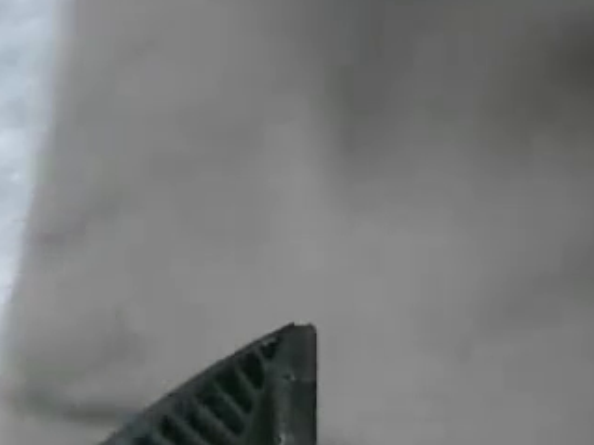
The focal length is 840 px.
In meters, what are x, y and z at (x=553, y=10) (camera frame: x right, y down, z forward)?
(0.049, -0.041, 0.158)

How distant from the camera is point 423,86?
0.17m

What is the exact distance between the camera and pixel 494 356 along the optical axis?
174 millimetres

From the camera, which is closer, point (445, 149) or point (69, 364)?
point (445, 149)

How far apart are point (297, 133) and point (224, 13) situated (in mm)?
29

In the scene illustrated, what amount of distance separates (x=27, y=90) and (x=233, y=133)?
50 mm

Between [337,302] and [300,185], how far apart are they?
2.7cm

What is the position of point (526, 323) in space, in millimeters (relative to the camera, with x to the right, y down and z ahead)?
(47, 21, 171)

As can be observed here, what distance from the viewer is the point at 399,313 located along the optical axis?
17.9 cm

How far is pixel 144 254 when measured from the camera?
19.4cm

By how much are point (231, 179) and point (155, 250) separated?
0.082ft

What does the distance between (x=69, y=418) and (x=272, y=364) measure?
0.336 ft

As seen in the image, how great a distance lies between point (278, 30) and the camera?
176mm

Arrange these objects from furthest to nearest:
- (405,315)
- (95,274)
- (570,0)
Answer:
(95,274)
(405,315)
(570,0)

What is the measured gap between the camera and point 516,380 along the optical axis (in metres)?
0.17

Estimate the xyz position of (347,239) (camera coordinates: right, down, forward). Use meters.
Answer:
(0.011, 0.004, 0.179)

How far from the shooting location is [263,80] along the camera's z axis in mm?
178

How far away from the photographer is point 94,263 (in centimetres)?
19.8

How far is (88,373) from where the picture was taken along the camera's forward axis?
20.4 centimetres

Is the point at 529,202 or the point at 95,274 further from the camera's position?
the point at 95,274

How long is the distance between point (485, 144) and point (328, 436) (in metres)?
0.07

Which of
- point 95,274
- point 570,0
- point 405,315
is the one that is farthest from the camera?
point 95,274

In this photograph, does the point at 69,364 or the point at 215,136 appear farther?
the point at 69,364
